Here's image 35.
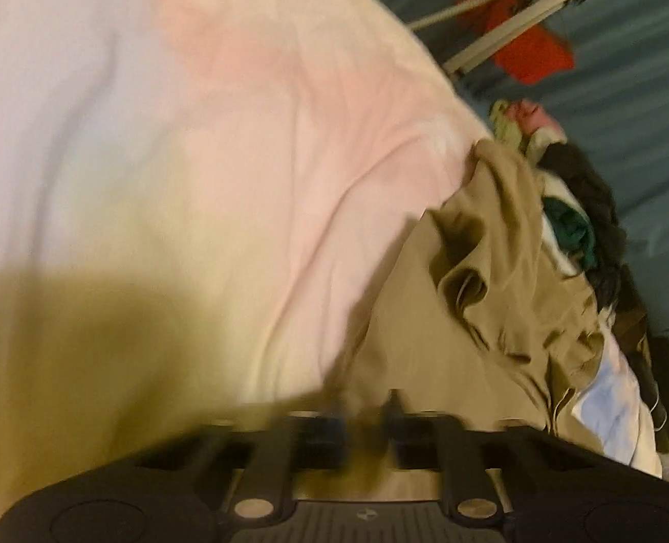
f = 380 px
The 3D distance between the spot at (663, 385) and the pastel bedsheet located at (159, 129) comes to 200.4 cm.
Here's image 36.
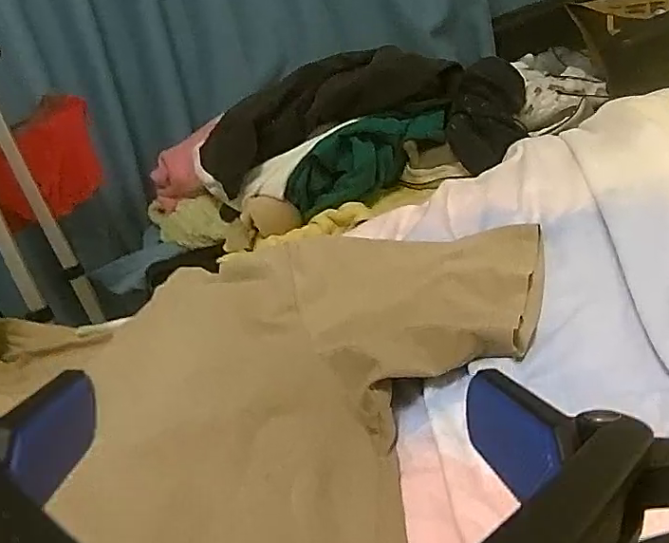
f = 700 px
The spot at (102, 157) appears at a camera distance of 160.1 cm.
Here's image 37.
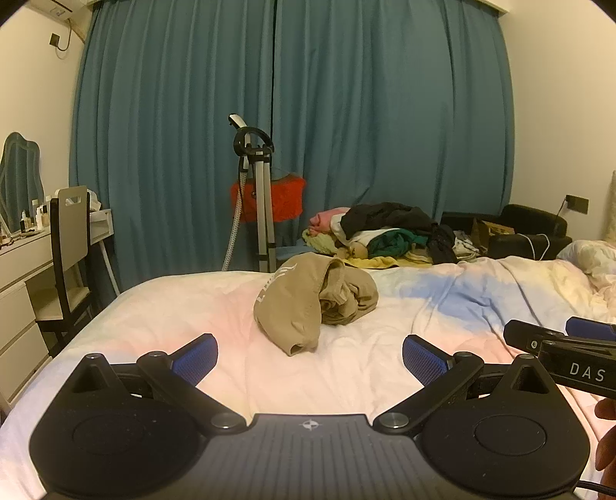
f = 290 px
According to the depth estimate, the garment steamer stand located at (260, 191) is 114.2 cm from the camera.
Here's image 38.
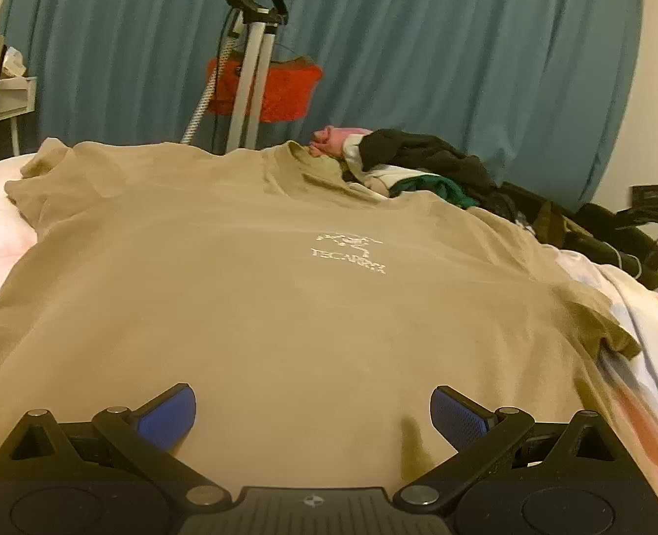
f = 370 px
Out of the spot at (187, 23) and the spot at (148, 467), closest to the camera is the spot at (148, 467).
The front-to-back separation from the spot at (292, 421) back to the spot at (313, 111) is 125.1 cm.
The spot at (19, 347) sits 13.6 cm from the camera.
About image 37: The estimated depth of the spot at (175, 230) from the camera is 165.1 cm.
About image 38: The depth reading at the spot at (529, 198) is 152.4 cm.
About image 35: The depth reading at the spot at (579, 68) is 106.4 cm.
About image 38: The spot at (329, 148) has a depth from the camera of 123.4 cm.
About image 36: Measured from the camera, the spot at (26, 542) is 6.3 cm away.
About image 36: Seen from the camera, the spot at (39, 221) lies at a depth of 128.0 cm.
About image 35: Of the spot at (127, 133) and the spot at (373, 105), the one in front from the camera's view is the spot at (127, 133).
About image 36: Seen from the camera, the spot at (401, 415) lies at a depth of 43.4 cm.
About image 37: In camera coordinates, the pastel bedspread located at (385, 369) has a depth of 36.8 cm.
